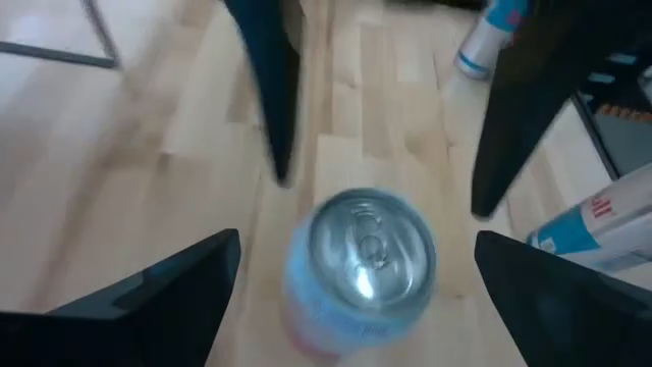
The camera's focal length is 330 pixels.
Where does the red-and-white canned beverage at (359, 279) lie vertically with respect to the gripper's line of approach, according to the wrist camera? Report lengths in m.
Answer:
Shift 0.021 meters down to line up.
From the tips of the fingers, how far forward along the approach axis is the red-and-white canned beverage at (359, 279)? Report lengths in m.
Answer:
Approx. 0.010 meters.
